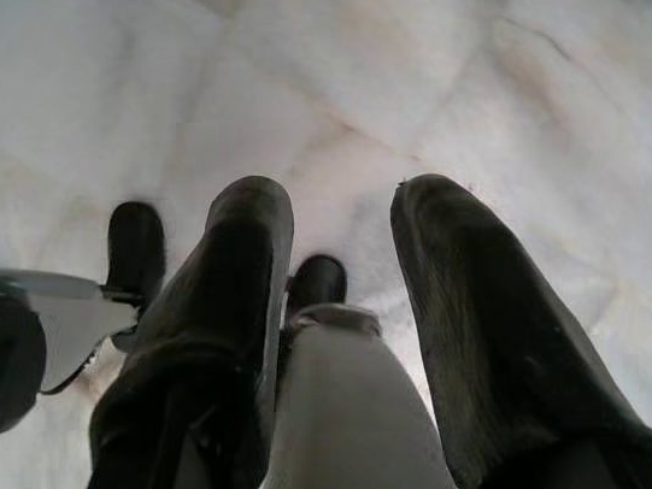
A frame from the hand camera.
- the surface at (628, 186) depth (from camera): 622mm
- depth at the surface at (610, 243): 631mm
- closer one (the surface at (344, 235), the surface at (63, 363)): the surface at (63, 363)
